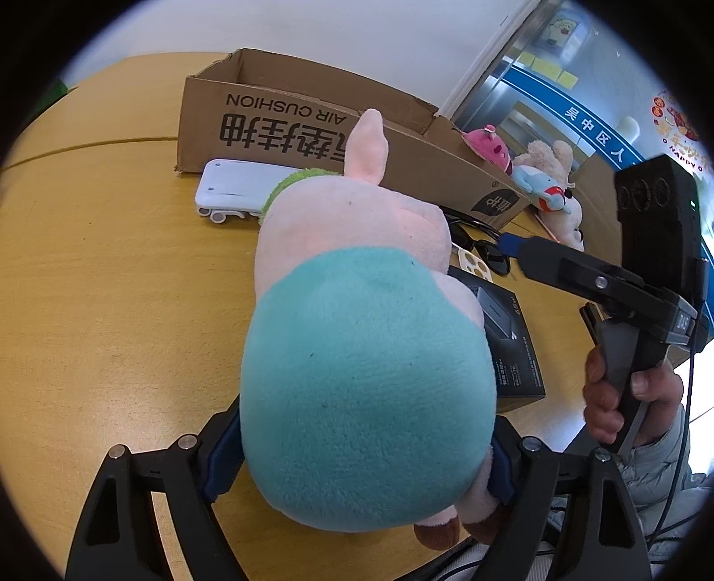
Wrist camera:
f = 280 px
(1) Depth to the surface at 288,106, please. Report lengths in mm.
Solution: approximately 159 mm
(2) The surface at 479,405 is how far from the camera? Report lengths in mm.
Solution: approximately 71 mm
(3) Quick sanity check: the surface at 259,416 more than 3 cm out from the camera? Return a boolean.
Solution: true
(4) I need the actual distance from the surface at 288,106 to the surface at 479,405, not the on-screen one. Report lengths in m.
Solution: approximately 0.218 m
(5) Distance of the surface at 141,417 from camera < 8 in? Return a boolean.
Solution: true
